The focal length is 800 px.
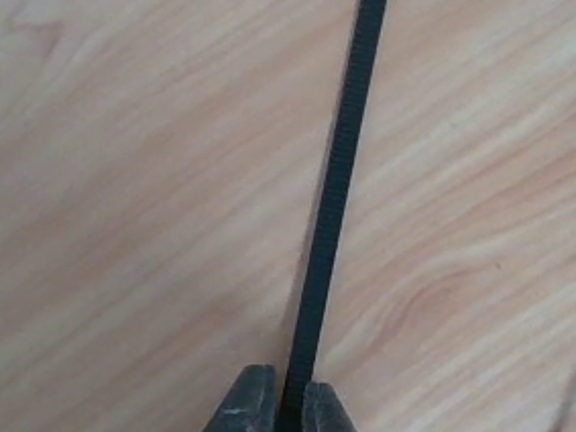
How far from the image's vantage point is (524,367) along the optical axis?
154mm

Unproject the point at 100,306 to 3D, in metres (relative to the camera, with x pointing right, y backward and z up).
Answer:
(-0.035, -0.147, -0.017)

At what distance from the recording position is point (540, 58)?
0.155 m

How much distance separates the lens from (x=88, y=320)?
14.7cm

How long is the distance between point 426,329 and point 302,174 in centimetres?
3.8

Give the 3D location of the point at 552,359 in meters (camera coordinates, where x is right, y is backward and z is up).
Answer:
(0.052, -0.155, -0.028)

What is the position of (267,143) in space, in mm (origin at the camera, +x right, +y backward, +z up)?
(-4, -150, 13)

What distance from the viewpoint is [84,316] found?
147mm

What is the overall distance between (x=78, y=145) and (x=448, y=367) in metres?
0.082

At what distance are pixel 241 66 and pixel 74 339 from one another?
59 millimetres

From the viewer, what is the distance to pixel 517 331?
0.506 ft

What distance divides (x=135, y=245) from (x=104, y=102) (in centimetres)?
2.7

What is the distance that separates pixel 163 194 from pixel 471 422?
74 millimetres

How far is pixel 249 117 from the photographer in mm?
150

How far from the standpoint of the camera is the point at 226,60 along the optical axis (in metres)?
0.150

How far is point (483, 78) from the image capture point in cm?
15.4

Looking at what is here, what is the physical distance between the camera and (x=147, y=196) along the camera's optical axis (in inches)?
5.84

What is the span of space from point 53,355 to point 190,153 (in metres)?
0.045
